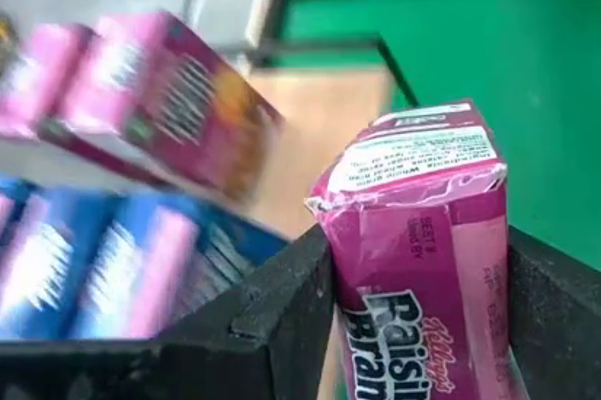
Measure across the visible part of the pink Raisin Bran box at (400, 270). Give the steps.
Physical size ≈ 3.4 cm
Edge pixels: (336, 277), (506, 259)
Apparent size = √((506 - 336)² + (277 - 259)²) = 171 px
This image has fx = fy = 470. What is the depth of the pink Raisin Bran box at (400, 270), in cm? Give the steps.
Distance = focal length · physical size / apparent size = 470 · 3.4 / 171 = 9.3 cm
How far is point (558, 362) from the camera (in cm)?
7.6
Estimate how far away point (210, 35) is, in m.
1.901
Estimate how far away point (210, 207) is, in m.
0.201
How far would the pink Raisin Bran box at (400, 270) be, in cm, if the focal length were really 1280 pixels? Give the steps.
Distance = focal length · physical size / apparent size = 1280 · 3.4 / 171 = 25.5 cm
